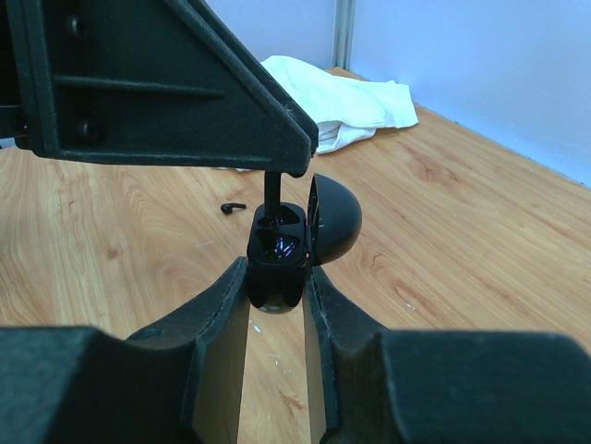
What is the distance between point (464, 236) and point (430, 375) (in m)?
0.442

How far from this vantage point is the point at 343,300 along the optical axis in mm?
101

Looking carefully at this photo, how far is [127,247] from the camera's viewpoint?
419 millimetres

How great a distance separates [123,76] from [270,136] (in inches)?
1.92

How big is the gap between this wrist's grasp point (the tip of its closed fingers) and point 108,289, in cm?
29.7

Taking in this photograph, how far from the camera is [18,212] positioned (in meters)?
0.466

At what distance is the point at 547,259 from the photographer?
0.400 metres

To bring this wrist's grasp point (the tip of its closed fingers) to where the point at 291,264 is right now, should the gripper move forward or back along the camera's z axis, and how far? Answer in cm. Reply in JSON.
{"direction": "back", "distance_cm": 3.5}

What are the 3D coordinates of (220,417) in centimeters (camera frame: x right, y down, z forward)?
(-1.6, 4.5, 8.0)

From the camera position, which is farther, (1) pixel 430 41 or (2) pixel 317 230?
(1) pixel 430 41

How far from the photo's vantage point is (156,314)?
350mm

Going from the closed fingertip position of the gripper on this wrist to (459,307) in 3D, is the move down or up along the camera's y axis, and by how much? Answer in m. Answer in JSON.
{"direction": "down", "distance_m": 0.067}

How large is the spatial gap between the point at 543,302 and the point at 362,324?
1.203 feet

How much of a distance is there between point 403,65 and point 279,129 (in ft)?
2.365

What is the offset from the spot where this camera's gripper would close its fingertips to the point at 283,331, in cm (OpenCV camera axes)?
(-0.3, 8.5, 18.6)

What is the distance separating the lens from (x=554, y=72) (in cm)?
51.0

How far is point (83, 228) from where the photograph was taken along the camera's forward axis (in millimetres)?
444

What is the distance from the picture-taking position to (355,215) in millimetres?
119

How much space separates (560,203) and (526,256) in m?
0.130

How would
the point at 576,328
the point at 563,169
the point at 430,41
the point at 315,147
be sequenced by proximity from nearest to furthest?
the point at 315,147 < the point at 576,328 < the point at 563,169 < the point at 430,41

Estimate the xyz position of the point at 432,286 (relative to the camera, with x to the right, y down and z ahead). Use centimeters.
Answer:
(14.6, 6.9, 37.3)

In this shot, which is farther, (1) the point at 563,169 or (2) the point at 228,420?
(1) the point at 563,169

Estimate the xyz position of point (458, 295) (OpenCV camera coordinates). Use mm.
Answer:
(169, 77, 365)

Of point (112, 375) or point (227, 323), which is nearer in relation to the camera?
point (112, 375)

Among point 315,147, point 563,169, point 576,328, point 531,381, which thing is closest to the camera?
point 531,381

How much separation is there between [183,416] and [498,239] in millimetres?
449

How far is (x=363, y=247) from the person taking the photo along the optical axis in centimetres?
41.6
